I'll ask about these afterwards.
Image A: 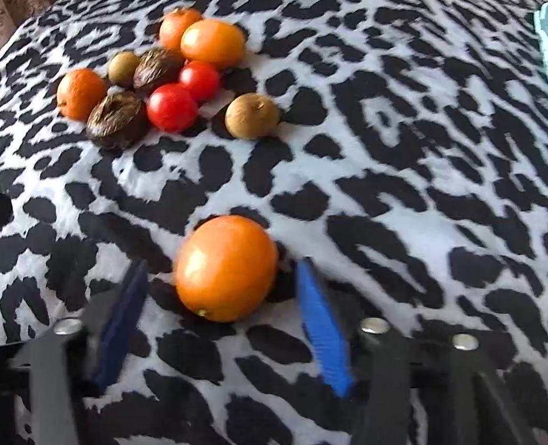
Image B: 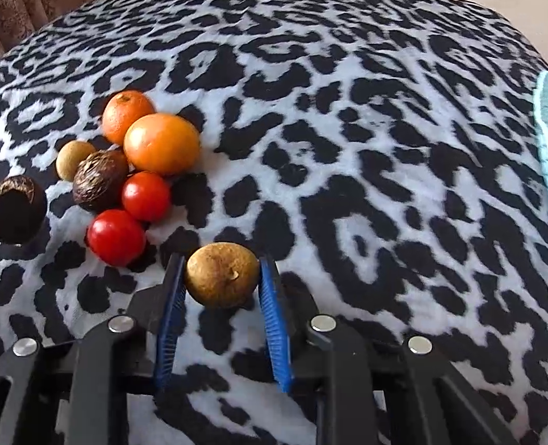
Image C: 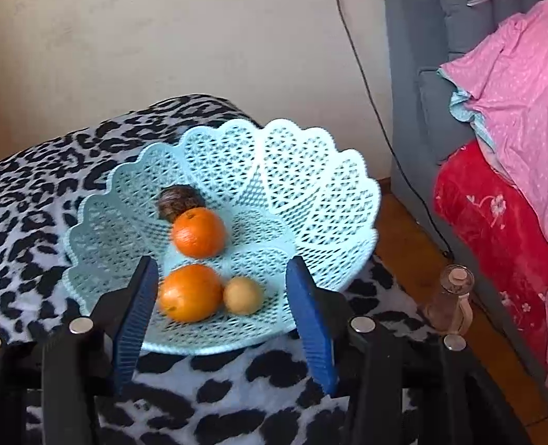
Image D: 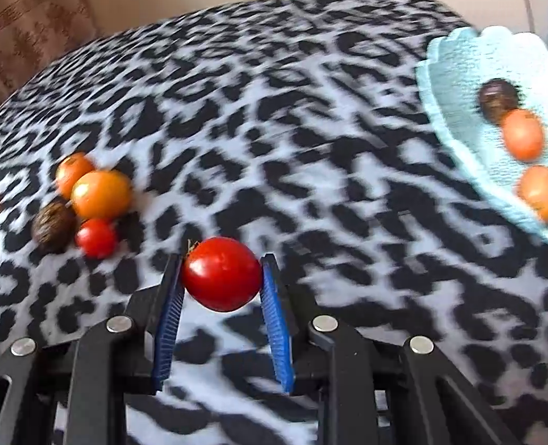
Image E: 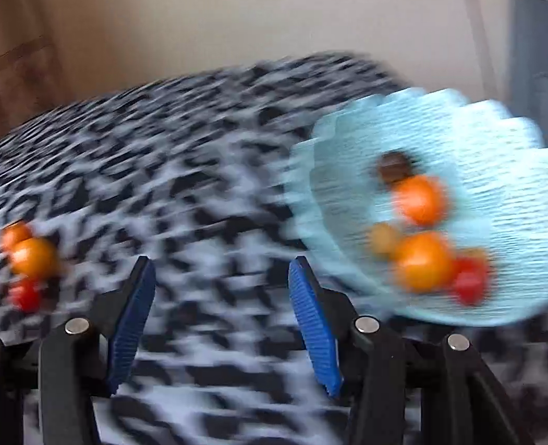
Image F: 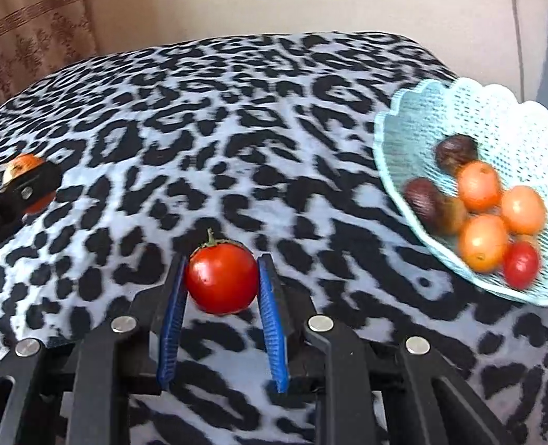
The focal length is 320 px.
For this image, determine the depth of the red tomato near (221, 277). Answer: It's 11.0 centimetres away.
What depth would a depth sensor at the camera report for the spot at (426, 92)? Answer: The spot at (426, 92) sits about 24.4 centimetres away.
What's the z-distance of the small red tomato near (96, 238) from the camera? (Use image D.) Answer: The camera is 18.9 centimetres from the small red tomato near (96, 238).
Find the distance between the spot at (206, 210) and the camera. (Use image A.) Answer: Close to 15.5 centimetres.
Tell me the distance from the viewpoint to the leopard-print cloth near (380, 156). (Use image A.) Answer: Maybe 16.0 centimetres.
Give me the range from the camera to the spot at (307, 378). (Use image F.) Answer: 7.0 centimetres from the camera.
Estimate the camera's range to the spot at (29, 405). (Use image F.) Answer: Looks like 4.3 centimetres.
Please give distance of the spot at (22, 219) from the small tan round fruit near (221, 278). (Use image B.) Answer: It comes to 10.8 centimetres.
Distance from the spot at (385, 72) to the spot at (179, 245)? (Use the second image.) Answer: The distance is about 20.9 centimetres.
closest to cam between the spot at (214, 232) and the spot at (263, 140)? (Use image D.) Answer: It's the spot at (214, 232).
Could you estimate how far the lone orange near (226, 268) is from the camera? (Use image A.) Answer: Its depth is about 10.9 centimetres.
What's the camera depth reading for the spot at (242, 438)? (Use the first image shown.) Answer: I'd estimate 10.0 centimetres.
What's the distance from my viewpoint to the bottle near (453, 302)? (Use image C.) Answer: Somewhere near 78.3 centimetres.
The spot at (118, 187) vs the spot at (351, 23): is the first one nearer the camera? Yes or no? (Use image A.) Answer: Yes
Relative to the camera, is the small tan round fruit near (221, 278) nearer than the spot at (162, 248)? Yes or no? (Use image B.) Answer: Yes
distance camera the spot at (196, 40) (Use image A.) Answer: It's roughly 18.4 centimetres from the lens.
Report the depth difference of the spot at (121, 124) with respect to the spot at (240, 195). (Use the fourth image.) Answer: 6.5 centimetres behind.
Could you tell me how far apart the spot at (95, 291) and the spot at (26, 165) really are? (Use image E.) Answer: About 30.8 centimetres, straight-line.
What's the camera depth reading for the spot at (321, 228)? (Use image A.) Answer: I'd estimate 14.5 centimetres.
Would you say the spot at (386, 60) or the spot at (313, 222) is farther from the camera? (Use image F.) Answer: Farther: the spot at (386, 60)
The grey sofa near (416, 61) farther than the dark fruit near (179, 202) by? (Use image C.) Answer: The grey sofa near (416, 61) is farther by 71.2 centimetres.
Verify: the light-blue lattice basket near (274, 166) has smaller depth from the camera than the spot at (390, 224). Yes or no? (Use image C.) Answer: Yes
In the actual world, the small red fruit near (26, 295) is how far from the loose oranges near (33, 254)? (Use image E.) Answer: approx 3.6 centimetres
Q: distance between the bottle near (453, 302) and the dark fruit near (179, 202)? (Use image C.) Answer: Around 83.4 centimetres, point to point.
